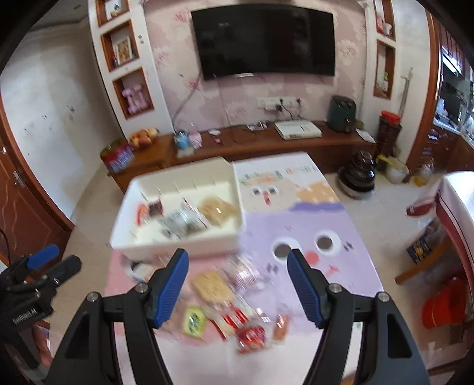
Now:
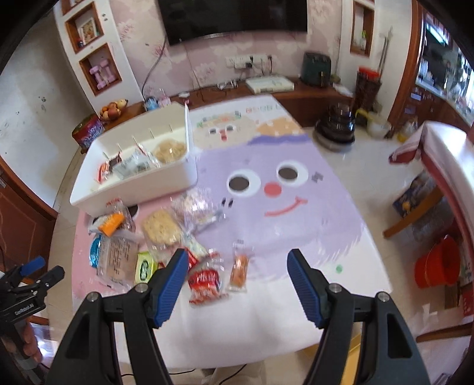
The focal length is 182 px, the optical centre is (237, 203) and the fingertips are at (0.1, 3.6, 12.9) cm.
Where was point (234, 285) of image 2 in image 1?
[276, 339]
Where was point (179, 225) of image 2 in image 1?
[230, 288]
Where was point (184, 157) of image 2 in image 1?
[241, 229]
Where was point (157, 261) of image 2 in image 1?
[210, 318]
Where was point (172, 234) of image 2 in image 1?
[226, 296]
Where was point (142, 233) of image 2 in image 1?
[191, 289]
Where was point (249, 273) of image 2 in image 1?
[289, 330]
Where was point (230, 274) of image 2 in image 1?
[273, 330]
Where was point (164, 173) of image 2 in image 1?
[220, 240]
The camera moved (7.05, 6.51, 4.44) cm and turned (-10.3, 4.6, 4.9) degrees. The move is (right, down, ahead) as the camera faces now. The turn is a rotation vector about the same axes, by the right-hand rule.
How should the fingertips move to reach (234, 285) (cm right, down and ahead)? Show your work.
Match in image 1: (276, 339)
Lens distortion: too large to triangulate
Depth by eye ≈ 24.9 cm
Right of the camera ≈ -0.5 cm
Down from the camera ≈ 12.0 cm
Offset = (right, down, depth) - fingertips = (-0.5, 12.0, 24.9) - (0.1, 3.6, 12.9) = (-0.6, 8.4, 12.0) cm
Is that point where the fingertips would close? no
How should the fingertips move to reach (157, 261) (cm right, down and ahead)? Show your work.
Match in image 1: (210, 318)
Lens distortion: too large to triangulate
Depth by eye ≈ 26.0 cm
Right of the camera ≈ -12.8 cm
Down from the camera ≈ 9.2 cm
Offset = (right, down, depth) - fingertips = (-12.8, 9.2, 26.0) - (0.1, 3.6, 12.9) = (-12.9, 5.6, 13.1) cm
Is that point where the fingertips would close? no
